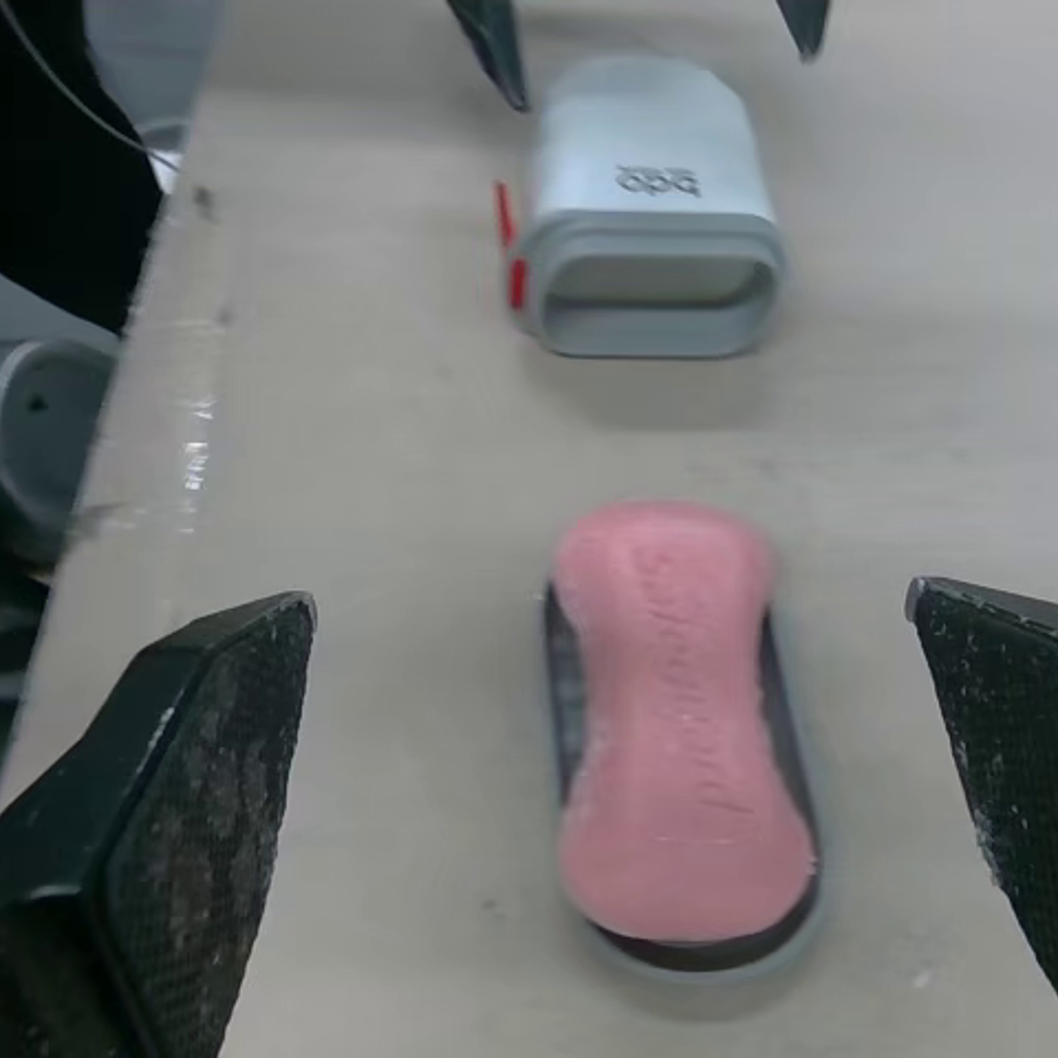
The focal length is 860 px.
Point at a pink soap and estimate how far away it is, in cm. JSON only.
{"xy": [686, 838], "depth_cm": 15.8}
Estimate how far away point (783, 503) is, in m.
0.224
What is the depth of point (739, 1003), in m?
0.168
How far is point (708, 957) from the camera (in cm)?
16.4
